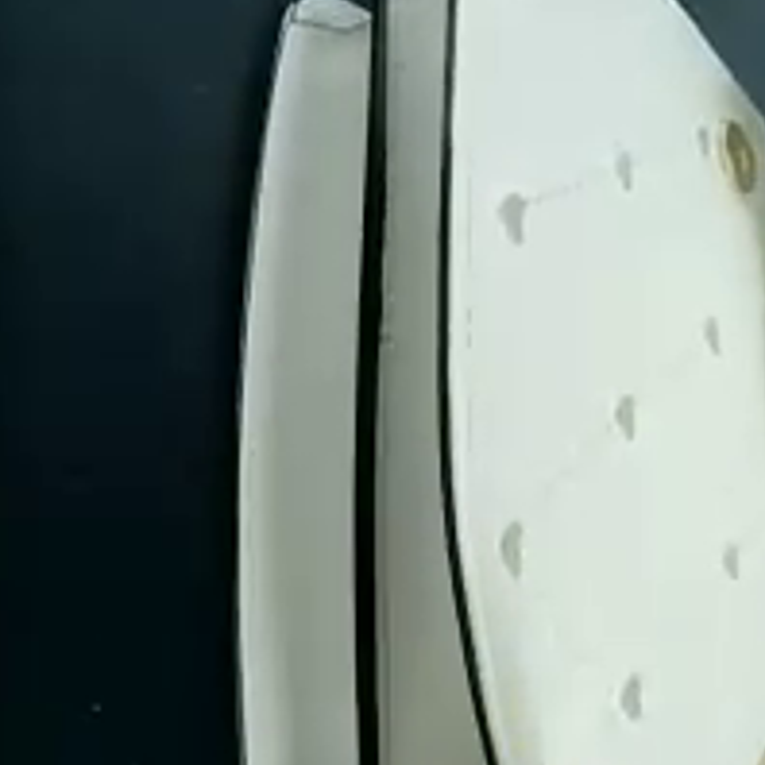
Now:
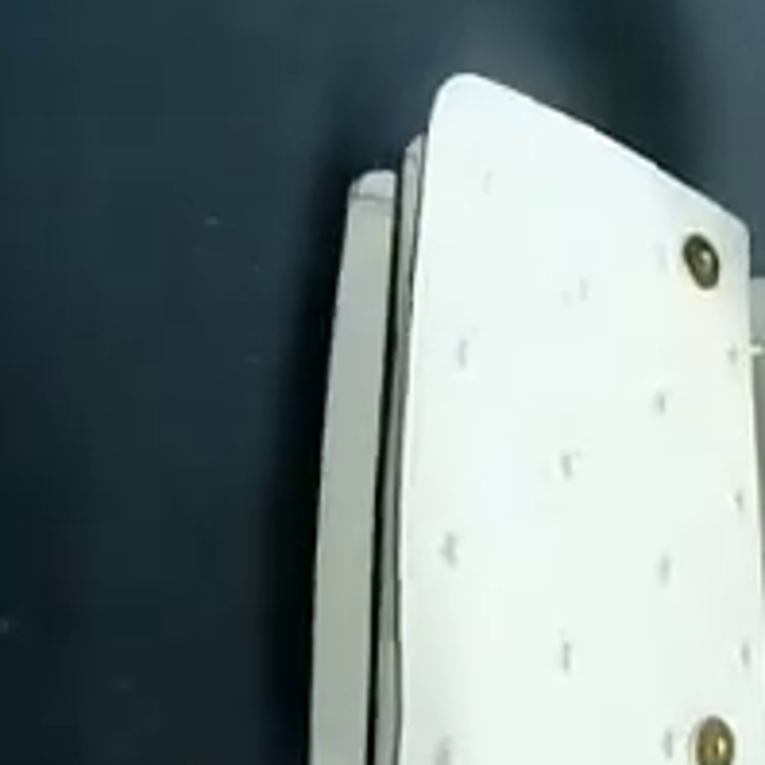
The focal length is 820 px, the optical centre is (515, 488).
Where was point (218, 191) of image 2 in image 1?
[216, 38]
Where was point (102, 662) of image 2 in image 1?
[62, 673]
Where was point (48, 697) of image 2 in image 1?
out of view
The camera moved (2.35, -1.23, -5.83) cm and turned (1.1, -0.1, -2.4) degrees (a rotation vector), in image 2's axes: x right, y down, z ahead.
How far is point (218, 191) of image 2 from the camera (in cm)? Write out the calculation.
Match in image 1: (216, 38)
Lens distortion: too large to triangulate
Depth ≈ 20.6 cm
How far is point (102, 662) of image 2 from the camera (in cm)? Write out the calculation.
Match in image 1: (62, 673)
Lens distortion: too large to triangulate
Depth ≈ 17.2 cm
